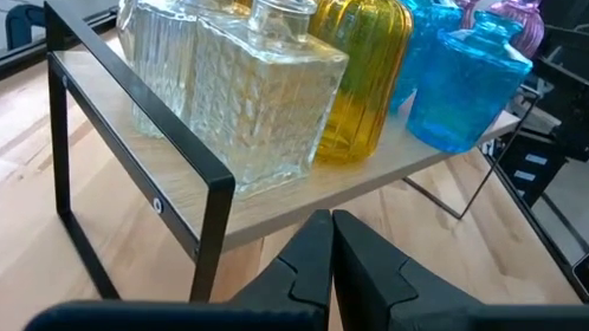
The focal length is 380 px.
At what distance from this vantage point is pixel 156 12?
0.571ft

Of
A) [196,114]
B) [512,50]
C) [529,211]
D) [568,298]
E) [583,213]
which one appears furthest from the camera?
[583,213]

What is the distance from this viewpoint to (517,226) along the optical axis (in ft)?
1.70

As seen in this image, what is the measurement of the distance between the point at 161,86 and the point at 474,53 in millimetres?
204

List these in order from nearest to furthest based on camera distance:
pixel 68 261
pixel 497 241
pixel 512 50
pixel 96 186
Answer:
pixel 512 50 → pixel 68 261 → pixel 96 186 → pixel 497 241

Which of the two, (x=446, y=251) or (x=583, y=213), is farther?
(x=583, y=213)

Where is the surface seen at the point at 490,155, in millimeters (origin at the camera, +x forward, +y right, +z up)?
(711, 368, 19)

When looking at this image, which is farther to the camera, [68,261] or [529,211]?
[529,211]

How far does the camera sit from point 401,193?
1.687 feet

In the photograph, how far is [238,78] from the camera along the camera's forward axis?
0.16 m

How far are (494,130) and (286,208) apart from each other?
0.900 feet

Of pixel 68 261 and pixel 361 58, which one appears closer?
pixel 361 58

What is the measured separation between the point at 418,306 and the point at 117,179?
387 mm

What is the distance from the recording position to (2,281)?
0.889ft

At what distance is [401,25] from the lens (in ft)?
0.65

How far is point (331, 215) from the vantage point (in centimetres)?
9.9

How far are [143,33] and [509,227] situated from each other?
1.670 feet

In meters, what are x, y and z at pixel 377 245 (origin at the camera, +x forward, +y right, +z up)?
(0.080, 0.017, -0.017)

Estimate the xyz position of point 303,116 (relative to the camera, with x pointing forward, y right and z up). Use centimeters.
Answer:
(17.8, 0.4, 2.3)

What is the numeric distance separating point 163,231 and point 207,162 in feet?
0.76

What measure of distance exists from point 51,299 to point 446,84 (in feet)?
1.05

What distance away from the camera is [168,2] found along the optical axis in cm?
17.9

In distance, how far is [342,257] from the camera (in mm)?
85
